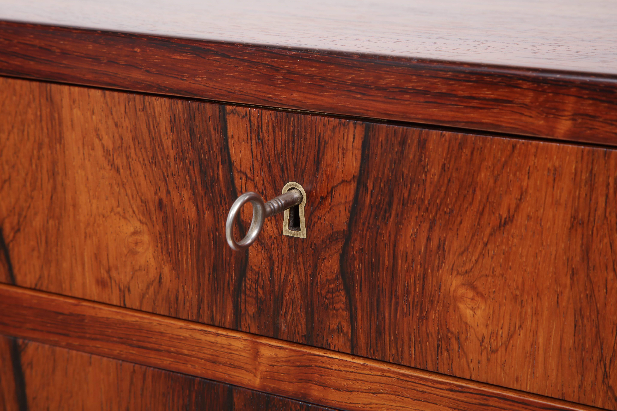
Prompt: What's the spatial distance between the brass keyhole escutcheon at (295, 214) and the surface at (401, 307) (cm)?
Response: 6.2

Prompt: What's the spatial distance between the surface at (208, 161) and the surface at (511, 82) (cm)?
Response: 13.5

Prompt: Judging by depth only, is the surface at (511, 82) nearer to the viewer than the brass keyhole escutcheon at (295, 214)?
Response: yes

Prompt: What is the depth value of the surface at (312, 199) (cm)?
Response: 35.7

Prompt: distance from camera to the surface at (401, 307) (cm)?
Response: 35.7

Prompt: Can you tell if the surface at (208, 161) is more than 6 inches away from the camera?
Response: yes

